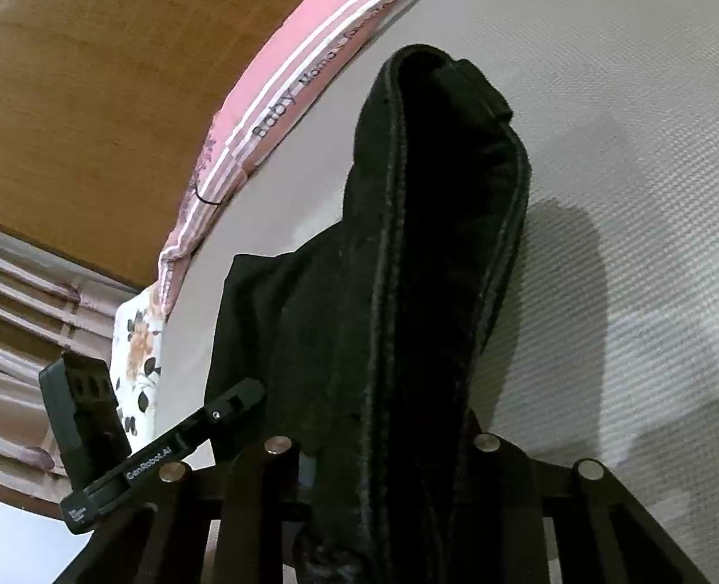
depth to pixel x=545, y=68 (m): 0.172
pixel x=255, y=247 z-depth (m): 0.432
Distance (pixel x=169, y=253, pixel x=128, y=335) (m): 0.372
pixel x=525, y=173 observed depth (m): 0.088
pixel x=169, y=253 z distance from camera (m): 0.712
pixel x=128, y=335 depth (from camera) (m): 0.880
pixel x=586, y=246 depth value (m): 0.135
